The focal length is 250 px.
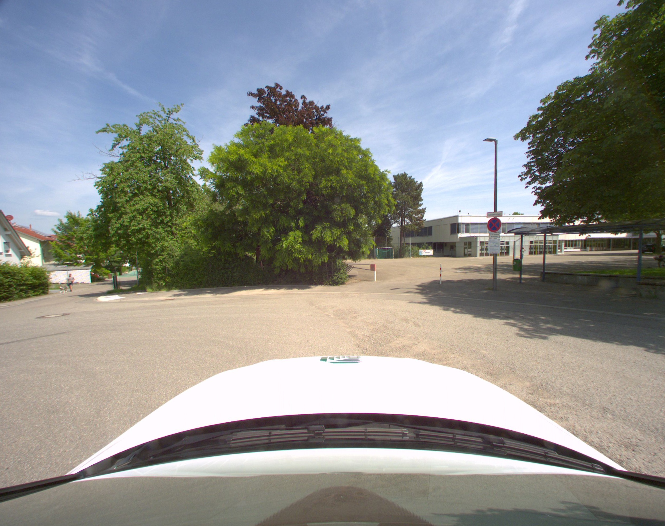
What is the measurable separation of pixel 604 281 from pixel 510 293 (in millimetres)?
4597

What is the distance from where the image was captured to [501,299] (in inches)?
340

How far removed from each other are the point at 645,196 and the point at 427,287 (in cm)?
726

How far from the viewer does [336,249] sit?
14.1m

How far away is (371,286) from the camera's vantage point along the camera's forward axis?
13260 mm

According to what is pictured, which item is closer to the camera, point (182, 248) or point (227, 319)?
point (227, 319)

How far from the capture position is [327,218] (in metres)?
15.6

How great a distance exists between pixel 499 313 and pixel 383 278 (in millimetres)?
9483

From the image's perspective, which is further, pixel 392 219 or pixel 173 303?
pixel 392 219

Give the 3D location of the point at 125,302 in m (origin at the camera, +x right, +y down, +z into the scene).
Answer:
(-9.90, 1.91, 11.62)

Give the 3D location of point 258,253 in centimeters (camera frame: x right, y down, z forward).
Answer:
(-513, -54, 1628)

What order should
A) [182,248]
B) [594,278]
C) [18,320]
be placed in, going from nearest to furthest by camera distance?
[18,320] < [594,278] < [182,248]

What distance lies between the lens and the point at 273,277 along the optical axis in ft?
50.1

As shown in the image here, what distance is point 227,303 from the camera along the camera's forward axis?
33.6 ft

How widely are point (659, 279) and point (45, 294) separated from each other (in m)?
39.2

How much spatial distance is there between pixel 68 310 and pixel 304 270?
32.7 ft

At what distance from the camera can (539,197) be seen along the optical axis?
10149 mm

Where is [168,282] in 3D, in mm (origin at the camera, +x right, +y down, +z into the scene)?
(-10184, 1275, 15060)

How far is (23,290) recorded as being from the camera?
18036 millimetres

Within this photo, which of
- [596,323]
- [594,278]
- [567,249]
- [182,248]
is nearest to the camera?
[596,323]

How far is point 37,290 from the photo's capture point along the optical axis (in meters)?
19.8

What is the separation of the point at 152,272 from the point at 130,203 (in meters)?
4.78

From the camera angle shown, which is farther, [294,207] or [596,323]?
[294,207]
